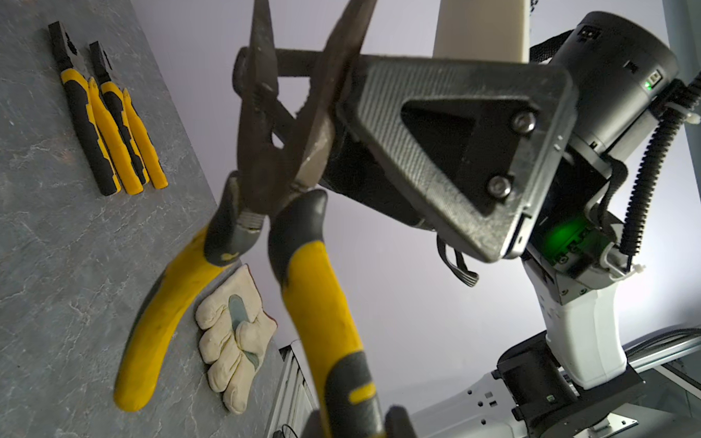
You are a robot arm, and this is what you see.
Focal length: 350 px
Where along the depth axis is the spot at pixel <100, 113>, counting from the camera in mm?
Roughly 377 mm
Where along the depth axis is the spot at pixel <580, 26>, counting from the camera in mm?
Roughly 188 mm
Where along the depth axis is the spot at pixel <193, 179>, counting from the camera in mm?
Roughly 588 mm
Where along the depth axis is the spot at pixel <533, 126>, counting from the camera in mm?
Roughly 94 mm
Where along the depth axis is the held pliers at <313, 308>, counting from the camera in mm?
Roughly 79 mm
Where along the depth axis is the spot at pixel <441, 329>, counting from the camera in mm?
Roughly 747 mm
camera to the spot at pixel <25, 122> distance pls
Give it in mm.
Roughly 299 mm
